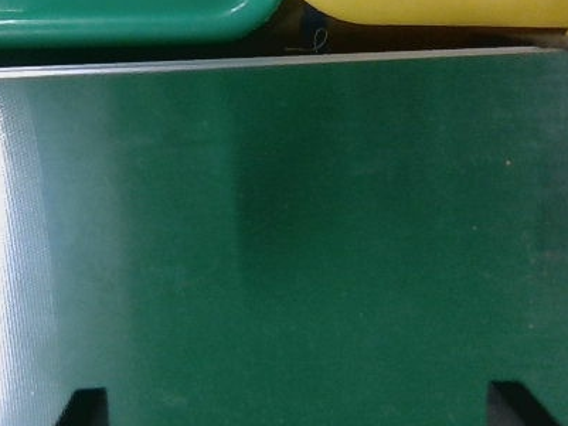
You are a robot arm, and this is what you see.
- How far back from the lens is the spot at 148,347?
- 204mm
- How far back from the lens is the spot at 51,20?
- 215mm
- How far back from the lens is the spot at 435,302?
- 203mm
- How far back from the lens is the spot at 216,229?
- 194mm
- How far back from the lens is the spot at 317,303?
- 202mm
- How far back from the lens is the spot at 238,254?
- 196mm
